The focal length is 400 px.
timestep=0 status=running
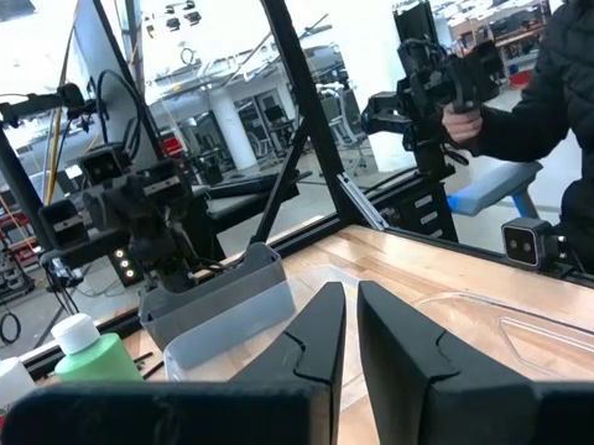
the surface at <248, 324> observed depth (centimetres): 51.9
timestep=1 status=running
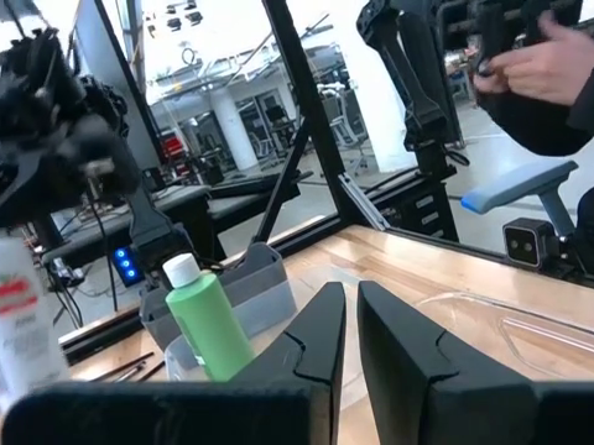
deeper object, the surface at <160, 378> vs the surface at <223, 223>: surface at <223, 223>
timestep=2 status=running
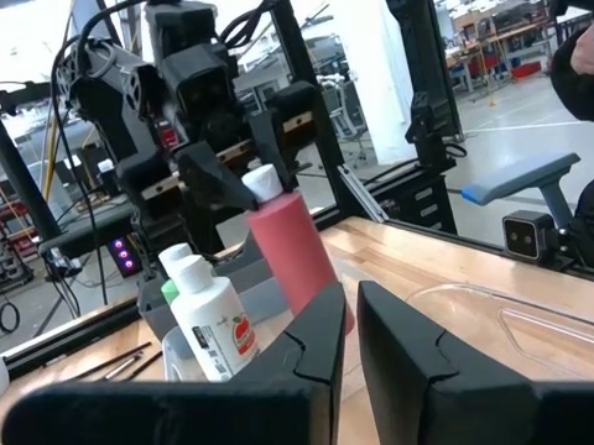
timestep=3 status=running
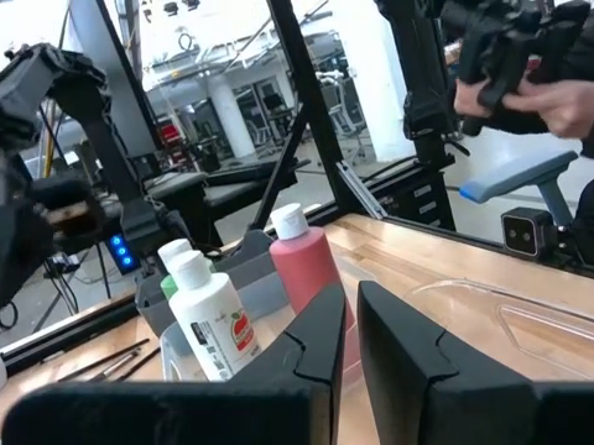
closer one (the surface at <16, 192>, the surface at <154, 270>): surface at <16, 192>
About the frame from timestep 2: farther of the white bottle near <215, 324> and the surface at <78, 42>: surface at <78, 42>
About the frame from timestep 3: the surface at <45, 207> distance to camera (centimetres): 33.2
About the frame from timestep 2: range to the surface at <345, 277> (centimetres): 52.6
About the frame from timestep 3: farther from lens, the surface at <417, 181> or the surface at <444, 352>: surface at <417, 181>
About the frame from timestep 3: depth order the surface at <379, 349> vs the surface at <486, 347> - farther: surface at <486, 347>
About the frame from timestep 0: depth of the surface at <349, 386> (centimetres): 37.8
